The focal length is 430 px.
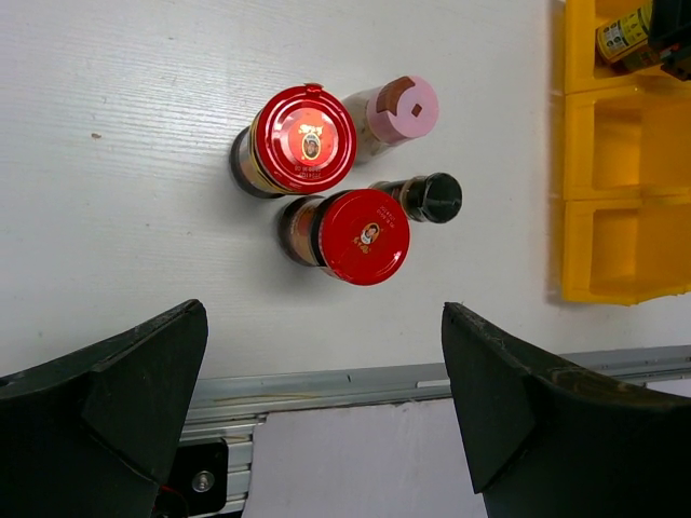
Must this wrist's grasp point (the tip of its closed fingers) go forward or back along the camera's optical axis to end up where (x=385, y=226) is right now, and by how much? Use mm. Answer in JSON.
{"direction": "forward", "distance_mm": 141}

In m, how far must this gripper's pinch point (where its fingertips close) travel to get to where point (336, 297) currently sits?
0.280

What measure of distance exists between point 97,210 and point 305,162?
0.192 meters

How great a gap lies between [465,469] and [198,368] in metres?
0.473

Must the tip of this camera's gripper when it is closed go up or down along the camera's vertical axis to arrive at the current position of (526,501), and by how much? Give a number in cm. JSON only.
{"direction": "down", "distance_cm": 3.0}

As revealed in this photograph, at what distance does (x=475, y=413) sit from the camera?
112 mm

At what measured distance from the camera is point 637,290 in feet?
1.649

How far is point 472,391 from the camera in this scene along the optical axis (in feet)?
0.374

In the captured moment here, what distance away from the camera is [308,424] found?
0.429m

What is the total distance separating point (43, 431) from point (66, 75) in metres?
0.348

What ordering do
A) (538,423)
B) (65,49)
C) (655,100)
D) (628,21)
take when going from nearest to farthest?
(538,423), (65,49), (628,21), (655,100)

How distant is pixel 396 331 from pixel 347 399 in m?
0.089

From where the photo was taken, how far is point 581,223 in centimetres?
49.0

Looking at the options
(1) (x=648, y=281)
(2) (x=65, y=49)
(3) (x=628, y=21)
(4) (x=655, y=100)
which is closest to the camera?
(2) (x=65, y=49)

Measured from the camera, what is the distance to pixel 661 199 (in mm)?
479

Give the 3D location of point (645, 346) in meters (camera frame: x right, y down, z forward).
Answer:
(0.458, 0.125, 0.623)

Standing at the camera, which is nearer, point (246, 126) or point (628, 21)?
point (246, 126)

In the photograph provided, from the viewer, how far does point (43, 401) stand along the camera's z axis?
0.222ft

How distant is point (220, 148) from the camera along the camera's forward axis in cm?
37.2

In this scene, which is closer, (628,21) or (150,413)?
(150,413)

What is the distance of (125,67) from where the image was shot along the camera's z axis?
337 mm

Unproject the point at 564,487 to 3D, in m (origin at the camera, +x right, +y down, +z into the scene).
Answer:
(0.038, 0.037, 0.070)

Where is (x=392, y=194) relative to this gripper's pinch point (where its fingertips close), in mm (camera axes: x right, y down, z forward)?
(54, -78, 229)

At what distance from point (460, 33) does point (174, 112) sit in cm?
30.8

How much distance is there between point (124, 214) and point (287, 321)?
0.566 ft

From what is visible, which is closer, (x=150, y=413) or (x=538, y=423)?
(x=538, y=423)

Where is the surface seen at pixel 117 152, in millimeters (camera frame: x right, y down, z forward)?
(-179, -90, 342)
